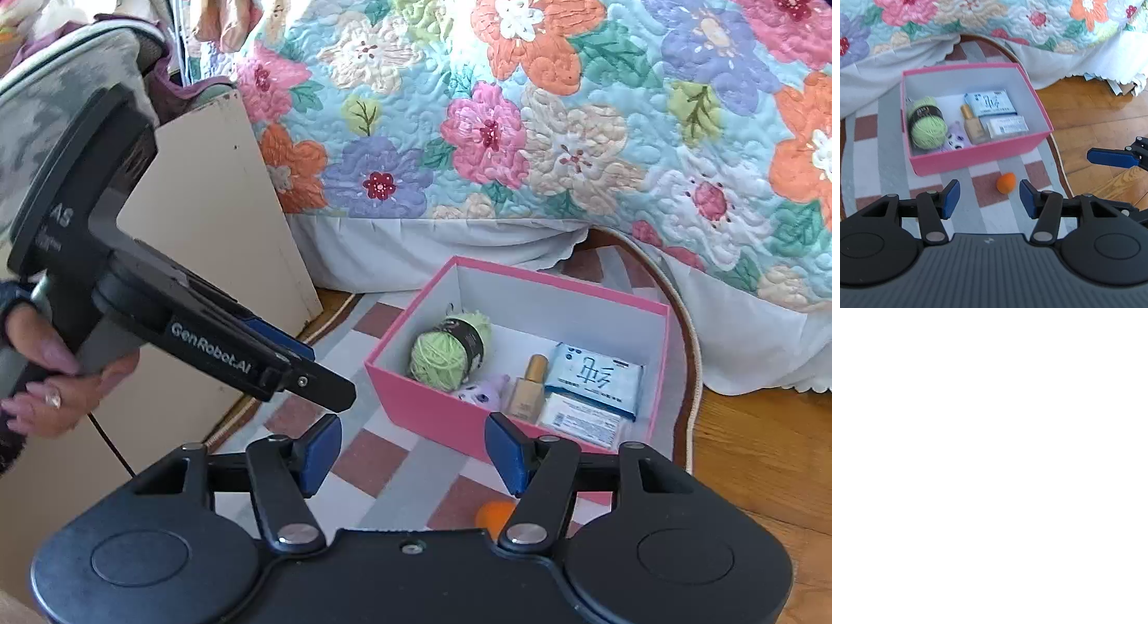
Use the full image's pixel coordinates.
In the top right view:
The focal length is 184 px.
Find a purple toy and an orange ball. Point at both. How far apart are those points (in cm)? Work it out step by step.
Purple toy: at (955, 139), depth ≈ 38.3 cm
Orange ball: at (1006, 182), depth ≈ 37.0 cm
Gap in the image plane ≈ 13.8 cm
Depth gap = 38.3 − 37.0 = 1.3 cm
Straight-line distance = √(gap in the image plane² + depth gap²) = √(13.8² + 1.3²) = 13.9 cm
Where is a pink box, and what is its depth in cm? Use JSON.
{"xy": [976, 156], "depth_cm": 35.3}
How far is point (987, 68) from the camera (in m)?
0.425
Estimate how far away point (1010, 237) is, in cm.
5.9
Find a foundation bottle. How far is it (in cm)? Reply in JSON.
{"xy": [974, 127], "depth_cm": 41.4}
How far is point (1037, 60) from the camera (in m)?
0.467
